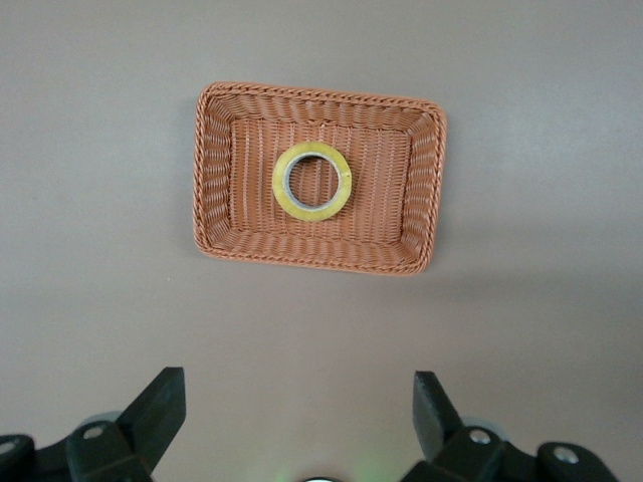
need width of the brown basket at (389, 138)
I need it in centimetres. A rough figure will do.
24

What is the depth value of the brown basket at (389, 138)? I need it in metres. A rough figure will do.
0.59

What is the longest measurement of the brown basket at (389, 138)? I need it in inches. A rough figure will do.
14

